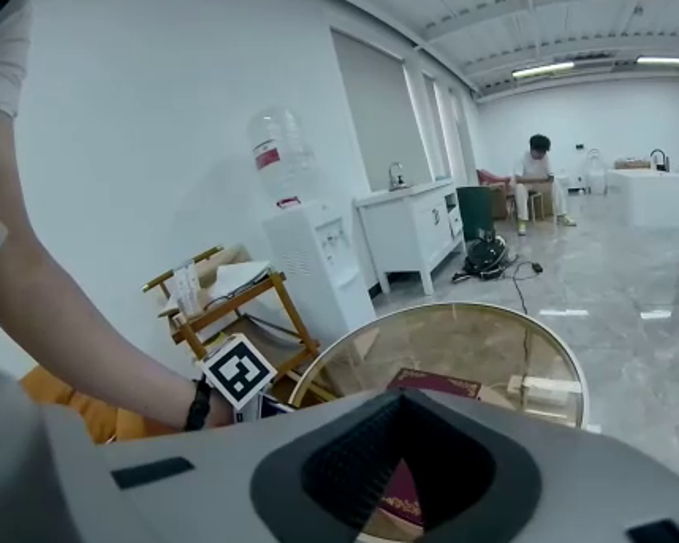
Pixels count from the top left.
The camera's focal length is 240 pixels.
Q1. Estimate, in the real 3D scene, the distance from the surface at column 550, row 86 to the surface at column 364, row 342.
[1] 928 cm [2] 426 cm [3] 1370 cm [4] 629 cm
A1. [4] 629 cm

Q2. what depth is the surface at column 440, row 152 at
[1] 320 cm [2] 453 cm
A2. [1] 320 cm

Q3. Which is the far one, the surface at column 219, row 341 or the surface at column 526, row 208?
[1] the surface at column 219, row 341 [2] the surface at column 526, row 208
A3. [2] the surface at column 526, row 208

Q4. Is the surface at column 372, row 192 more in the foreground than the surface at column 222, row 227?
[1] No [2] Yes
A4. [1] No

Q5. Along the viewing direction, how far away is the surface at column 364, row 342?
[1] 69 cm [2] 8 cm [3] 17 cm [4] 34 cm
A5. [1] 69 cm

